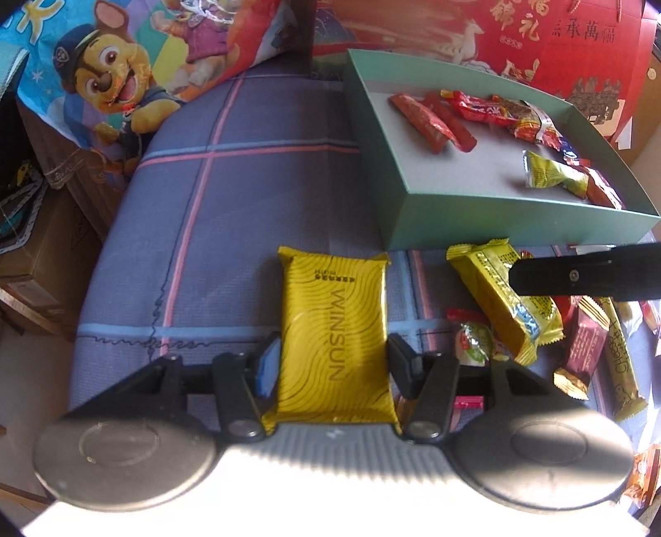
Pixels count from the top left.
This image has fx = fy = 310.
| the spot at (522, 387) to the spot at (455, 493) depth separation | 4 centimetres. |
| the spot at (219, 53) depth (from camera) | 28 centimetres. |
| the spot at (468, 336) depth | 17 centimetres. |
| range to the spot at (455, 275) | 20 centimetres. |
| dist the spot at (468, 336) to the spot at (546, 237) | 13 centimetres. |
| closer: the spot at (546, 237) or the spot at (185, 322) | The spot at (185, 322). |
| distance between the spot at (455, 493) and the spot at (522, 387) | 5 centimetres. |
